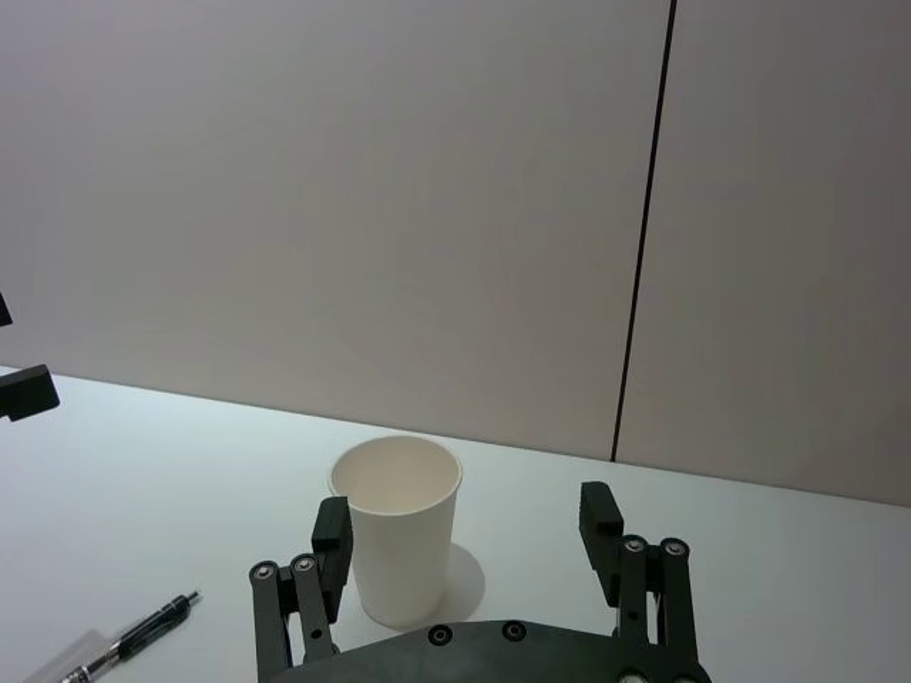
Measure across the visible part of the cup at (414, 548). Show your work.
Real size ≈ 12.9 cm
Edges: (384, 436), (432, 612)
Apparent size = √((432 - 384)² + (612 - 436)²) = 182 px
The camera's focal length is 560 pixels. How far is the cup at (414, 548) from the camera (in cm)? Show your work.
Distance = focal length × real size / apparent size = 560 × 12.9 / 182 = 39.7 cm
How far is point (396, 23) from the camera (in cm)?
46.1
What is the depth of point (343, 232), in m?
0.553
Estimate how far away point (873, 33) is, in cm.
37.7
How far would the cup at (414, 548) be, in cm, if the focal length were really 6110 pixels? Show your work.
Distance = focal length × real size / apparent size = 6110 × 12.9 / 182 = 433.1 cm
